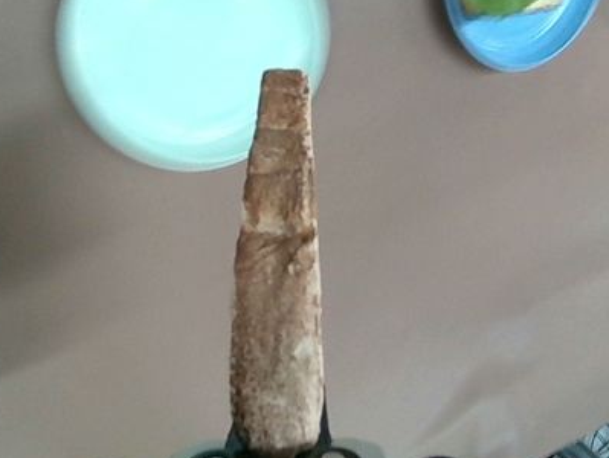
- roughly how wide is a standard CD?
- about 12 cm
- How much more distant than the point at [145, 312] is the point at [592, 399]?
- 40 centimetres
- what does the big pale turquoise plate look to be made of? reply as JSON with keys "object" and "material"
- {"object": "turquoise plate", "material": "plastic"}
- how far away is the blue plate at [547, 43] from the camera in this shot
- 59 centimetres
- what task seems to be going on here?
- It looks like a sandwich is being put together.
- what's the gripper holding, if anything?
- a slice of bread
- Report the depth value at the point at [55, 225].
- 48 centimetres
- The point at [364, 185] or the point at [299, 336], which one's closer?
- The point at [299, 336]
